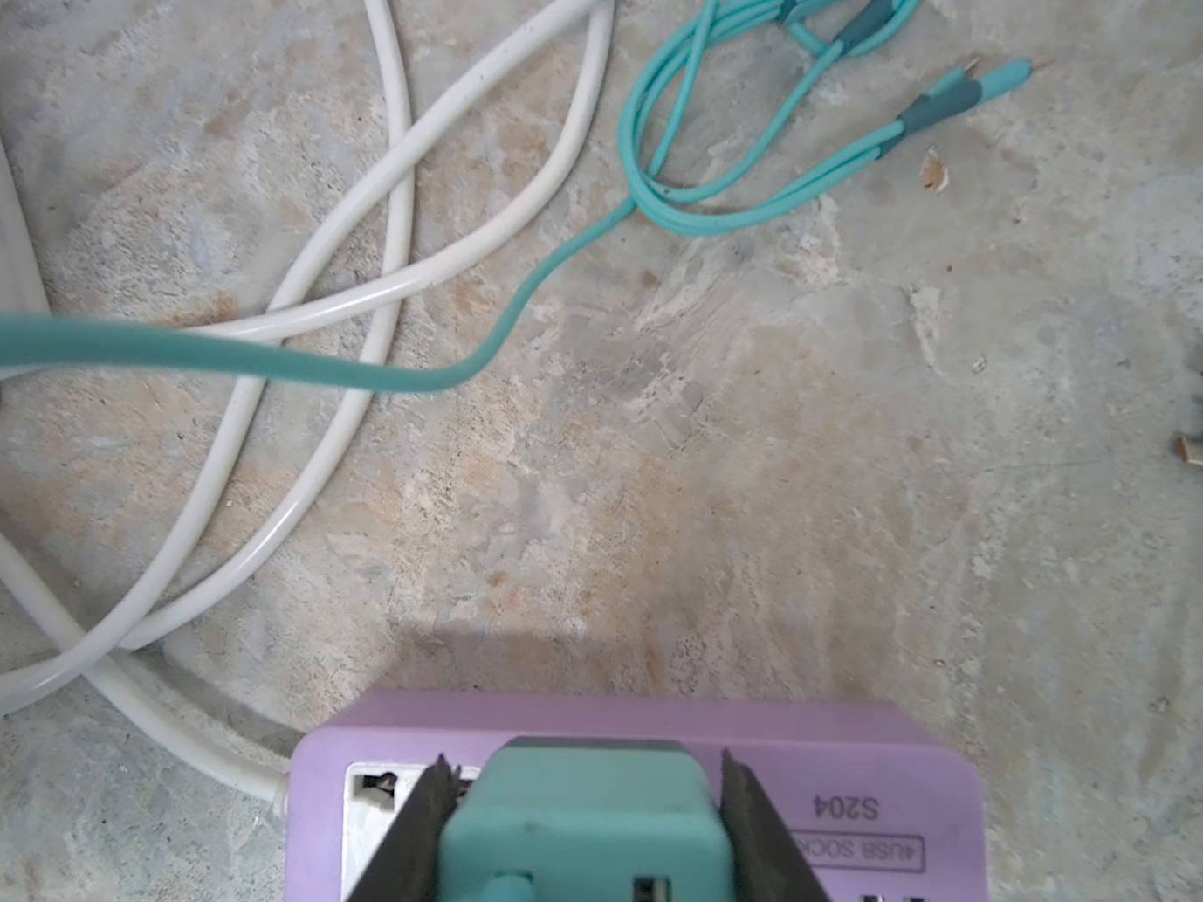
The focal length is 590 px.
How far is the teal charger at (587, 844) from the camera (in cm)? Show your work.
Physical size ≈ 3.8 cm
Edge pixels: (439, 844), (730, 844)
Size in pixels = 730 - 439 = 291 px
Distance from the camera = focal length × physical size / size in pixels = 590 × 3.8 / 291 = 7.7 cm
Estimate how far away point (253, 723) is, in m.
0.17
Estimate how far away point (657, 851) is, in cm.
7.7
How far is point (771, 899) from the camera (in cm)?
6.7
